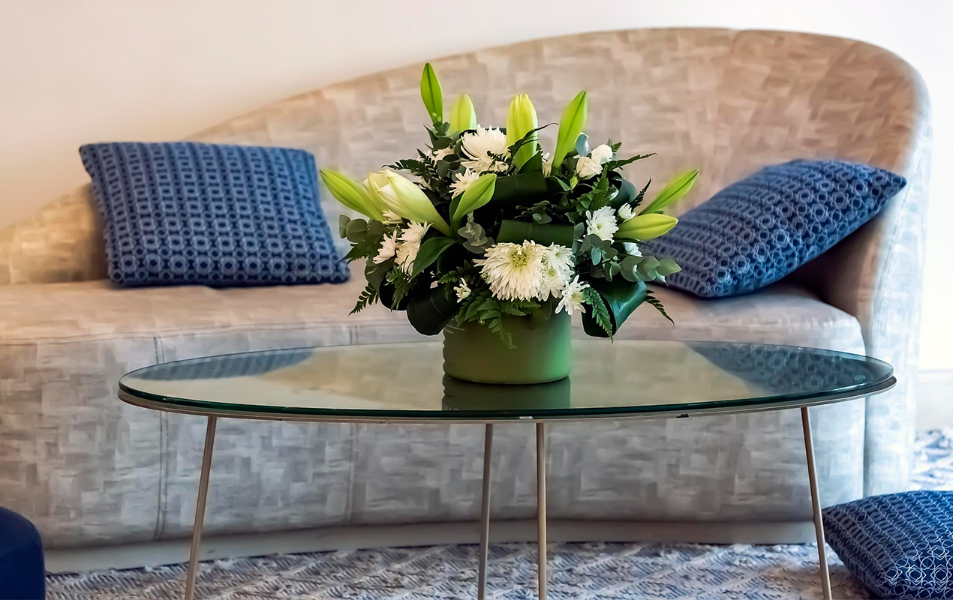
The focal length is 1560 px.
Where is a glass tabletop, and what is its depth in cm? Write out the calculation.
Location: (451, 397)
Edges: (119, 385), (891, 374)
Apparent span = √((891 - 119)² + (385 - 374)²) = 772 px
Real span ≈ 105.7 cm
Depth = focal length × real span / apparent span = 1560 × 105.7 / 772 = 213.6 cm
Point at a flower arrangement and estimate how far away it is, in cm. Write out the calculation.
Location: (507, 224)
Edges: (341, 218), (673, 226)
Apparent span = √((673 - 341)² + (226 - 218)²) = 332 px
Real span ≈ 44.3 cm
Depth = focal length × real span / apparent span = 1560 × 44.3 / 332 = 208.2 cm
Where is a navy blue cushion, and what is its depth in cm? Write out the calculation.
Location: (211, 214)
Edges: (94, 193), (331, 237)
Apparent span = √((331 - 94)² + (237 - 193)²) = 241 px
Real span ≈ 47.1 cm
Depth = focal length × real span / apparent span = 1560 × 47.1 / 241 = 304.9 cm
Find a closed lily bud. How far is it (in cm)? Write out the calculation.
Location: (521, 127)
Edges: (521, 94), (522, 165)
Apparent span = √((522 - 521)² + (165 - 94)²) = 71 px
Real span ≈ 9.6 cm
Depth = focal length × real span / apparent span = 1560 × 9.6 / 71 = 210.9 cm
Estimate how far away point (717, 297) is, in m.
2.83
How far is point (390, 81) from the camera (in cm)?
342.3
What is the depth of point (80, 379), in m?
2.51
